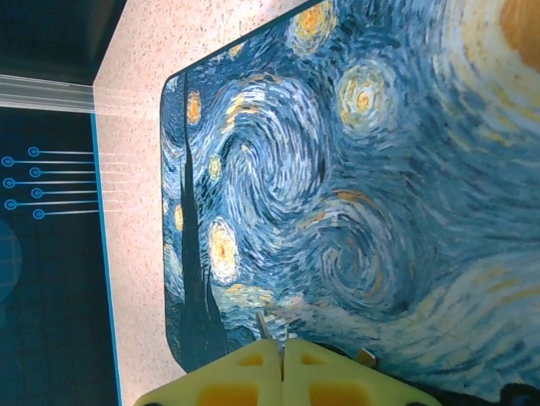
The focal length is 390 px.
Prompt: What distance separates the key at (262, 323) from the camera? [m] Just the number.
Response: 0.112

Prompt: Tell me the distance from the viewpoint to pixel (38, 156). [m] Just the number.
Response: 0.692

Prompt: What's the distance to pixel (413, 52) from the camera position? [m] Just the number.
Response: 0.068

